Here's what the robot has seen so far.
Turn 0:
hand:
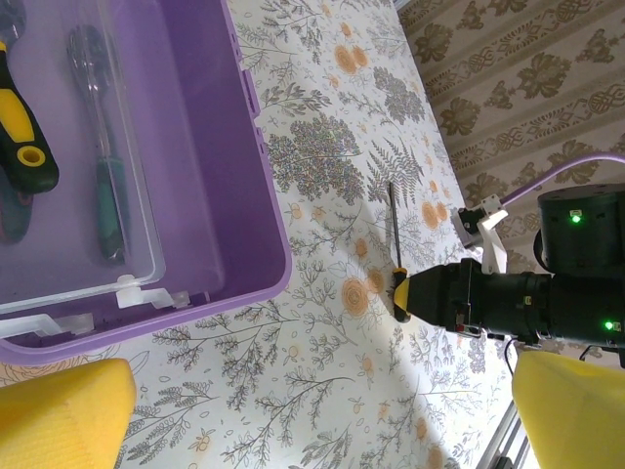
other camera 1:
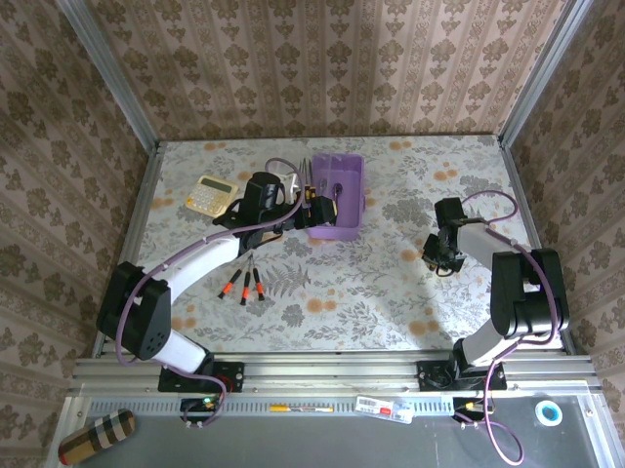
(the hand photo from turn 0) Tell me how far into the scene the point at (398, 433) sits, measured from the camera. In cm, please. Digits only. 37.3
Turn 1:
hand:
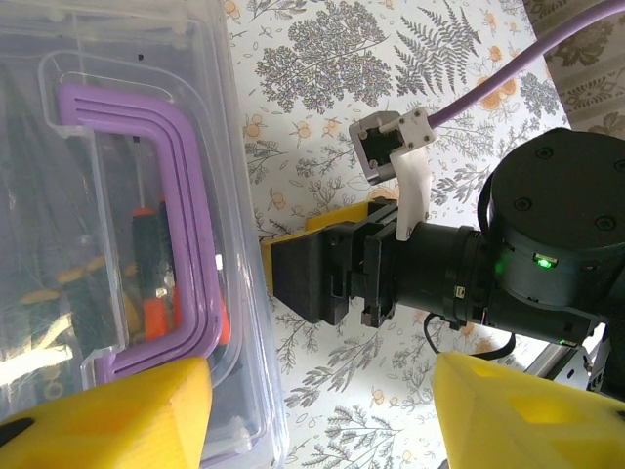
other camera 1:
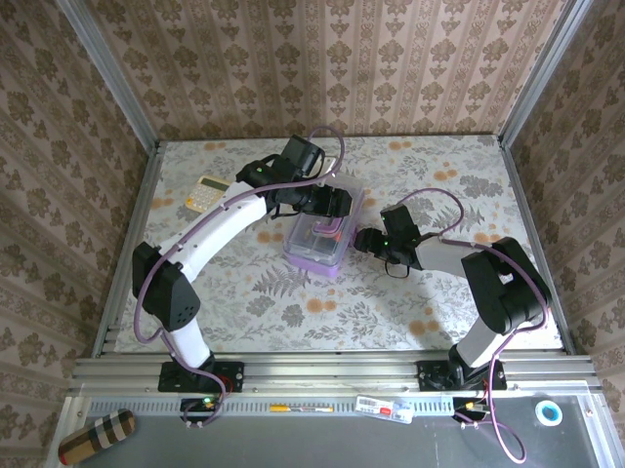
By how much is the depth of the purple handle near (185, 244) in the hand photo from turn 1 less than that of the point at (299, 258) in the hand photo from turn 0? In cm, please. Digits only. 17.4
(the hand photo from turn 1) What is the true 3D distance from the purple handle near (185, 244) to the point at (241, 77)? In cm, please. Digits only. 20.1
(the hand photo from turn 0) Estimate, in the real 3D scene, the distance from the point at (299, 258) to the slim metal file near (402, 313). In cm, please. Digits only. 14.6
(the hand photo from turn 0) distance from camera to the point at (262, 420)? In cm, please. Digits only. 27.5
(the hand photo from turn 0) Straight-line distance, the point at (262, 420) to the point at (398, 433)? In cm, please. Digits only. 16.6
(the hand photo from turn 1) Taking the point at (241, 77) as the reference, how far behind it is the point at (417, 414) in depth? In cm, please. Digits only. 5.1
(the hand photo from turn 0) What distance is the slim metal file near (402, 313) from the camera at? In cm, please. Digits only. 41.5
